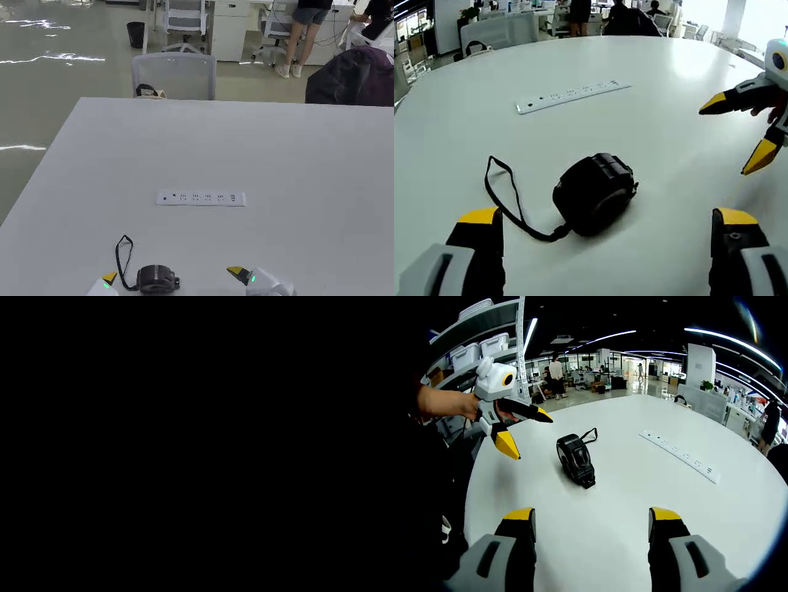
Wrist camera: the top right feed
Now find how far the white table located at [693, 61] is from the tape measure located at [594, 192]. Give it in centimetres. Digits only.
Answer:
92.1
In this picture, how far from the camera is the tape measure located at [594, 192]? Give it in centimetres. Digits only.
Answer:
16.5
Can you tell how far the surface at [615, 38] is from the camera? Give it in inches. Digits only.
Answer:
37.8
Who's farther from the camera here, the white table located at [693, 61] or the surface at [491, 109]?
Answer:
white table located at [693, 61]
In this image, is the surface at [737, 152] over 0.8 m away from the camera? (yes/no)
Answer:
no
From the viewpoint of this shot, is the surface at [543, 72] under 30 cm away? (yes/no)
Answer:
no
